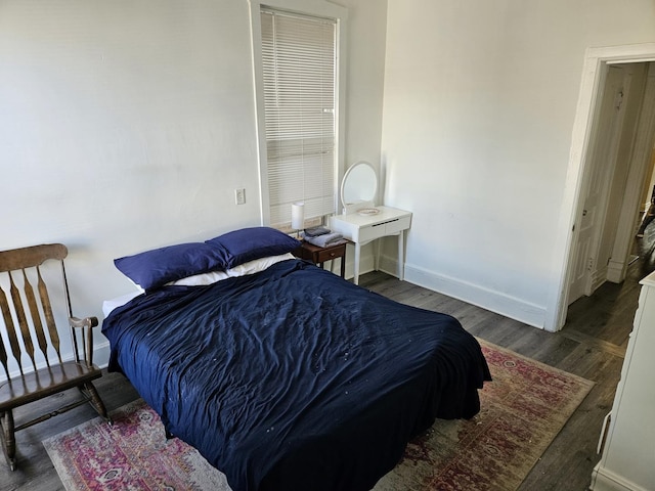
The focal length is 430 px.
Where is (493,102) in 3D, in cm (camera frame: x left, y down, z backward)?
(-134, -115, -348)

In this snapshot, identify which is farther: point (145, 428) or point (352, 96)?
point (352, 96)

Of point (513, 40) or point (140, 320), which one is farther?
point (513, 40)

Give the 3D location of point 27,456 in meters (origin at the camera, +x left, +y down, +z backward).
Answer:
(1.56, 1.10, -2.25)

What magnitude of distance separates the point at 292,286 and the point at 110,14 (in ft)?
6.50

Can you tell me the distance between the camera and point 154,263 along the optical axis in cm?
273

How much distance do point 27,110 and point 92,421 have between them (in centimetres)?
179

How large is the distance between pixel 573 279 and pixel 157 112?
3.60 m

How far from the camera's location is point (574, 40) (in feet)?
9.73

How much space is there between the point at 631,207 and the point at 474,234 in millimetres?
1696

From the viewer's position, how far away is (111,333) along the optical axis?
8.34 ft

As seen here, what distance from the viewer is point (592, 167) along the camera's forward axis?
11.2 feet

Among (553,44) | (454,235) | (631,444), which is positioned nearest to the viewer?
(631,444)

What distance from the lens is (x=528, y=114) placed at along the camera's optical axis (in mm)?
3293

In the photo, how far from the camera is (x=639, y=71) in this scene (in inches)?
143

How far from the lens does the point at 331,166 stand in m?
4.07

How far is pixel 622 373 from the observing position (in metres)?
1.88

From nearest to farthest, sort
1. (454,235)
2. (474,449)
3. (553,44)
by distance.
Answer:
(474,449) → (553,44) → (454,235)

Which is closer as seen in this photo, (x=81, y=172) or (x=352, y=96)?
(x=81, y=172)

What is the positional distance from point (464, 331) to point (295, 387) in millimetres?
1032

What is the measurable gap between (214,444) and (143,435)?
36.4 inches

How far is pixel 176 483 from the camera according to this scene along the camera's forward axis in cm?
208

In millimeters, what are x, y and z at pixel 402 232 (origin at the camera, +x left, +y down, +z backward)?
(-756, -129, -4355)
